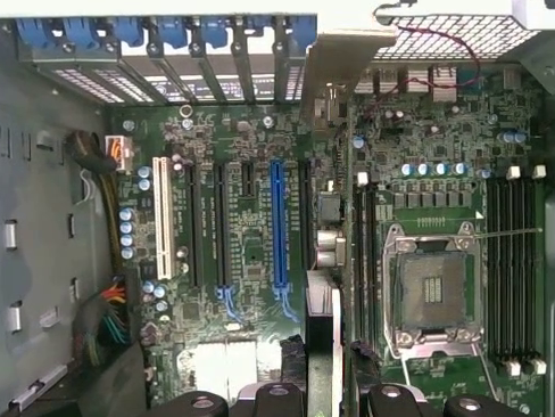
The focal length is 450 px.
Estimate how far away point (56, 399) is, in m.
0.214
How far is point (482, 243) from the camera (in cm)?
34.3
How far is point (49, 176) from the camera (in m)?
0.242
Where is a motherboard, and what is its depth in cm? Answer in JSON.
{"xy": [411, 199], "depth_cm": 33.6}
